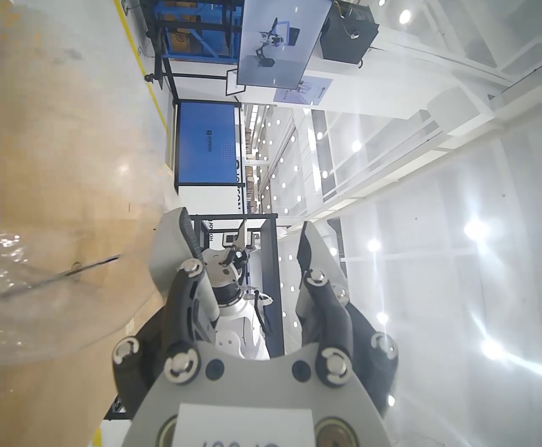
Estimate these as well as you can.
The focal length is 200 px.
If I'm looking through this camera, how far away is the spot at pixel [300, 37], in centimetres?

Looks like 203.3 cm.

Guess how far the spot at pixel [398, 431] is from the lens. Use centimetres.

About 376.4 cm from the camera.

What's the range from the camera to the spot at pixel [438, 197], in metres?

4.191 m, roughly.

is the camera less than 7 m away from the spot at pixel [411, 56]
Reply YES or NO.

YES

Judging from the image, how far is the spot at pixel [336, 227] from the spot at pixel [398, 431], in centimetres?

It comes to 477.7 cm.

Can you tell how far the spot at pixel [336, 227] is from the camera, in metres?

Looks like 5.876 m.

